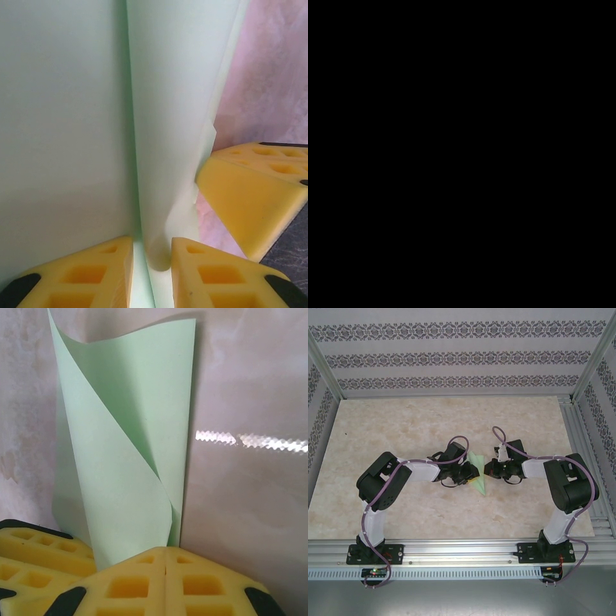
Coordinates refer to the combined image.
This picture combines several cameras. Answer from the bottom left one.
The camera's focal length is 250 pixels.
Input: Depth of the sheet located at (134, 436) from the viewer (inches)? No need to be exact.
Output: Maybe 4 inches.
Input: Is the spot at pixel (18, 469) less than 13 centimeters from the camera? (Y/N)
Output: N.
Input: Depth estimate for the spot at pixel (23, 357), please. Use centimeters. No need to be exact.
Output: 18 centimeters.
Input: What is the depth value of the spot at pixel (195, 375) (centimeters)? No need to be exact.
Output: Around 8 centimeters.
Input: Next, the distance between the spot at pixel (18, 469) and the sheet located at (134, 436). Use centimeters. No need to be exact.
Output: Somewhere around 15 centimeters.
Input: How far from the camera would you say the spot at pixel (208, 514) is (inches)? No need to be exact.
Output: It's 3 inches away.
